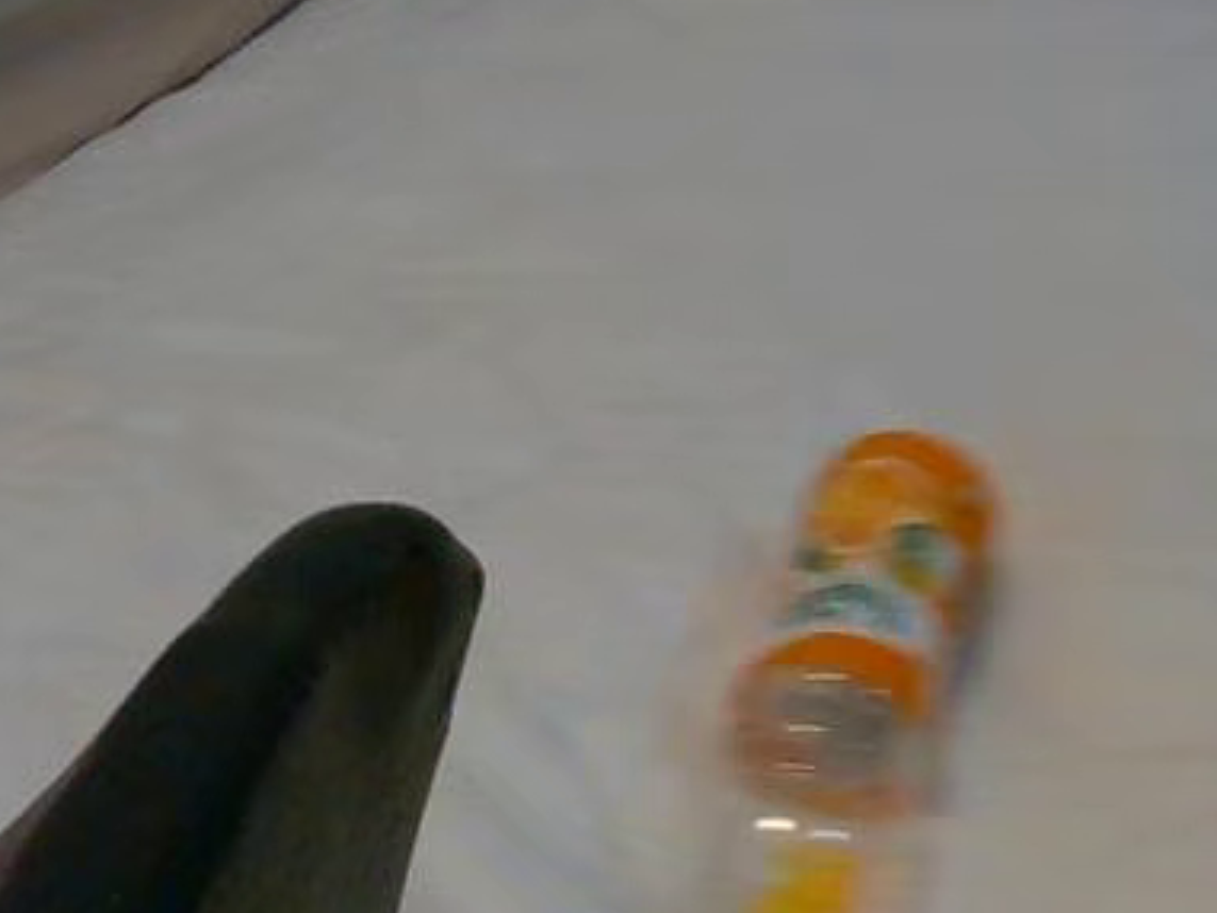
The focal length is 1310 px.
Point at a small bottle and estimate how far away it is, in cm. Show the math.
Position in the image: (835, 732)
Opposite edges: (721, 757), (928, 800)
Size in the image = √((928 - 721)² + (800 - 757)²) = 211 px
True size ≈ 5.3 cm
Distance = focal length × true size / size in the image = 1310 × 5.3 / 211 = 32.9 cm
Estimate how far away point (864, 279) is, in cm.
54.4
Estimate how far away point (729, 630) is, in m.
0.379
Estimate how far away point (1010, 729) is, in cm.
34.0
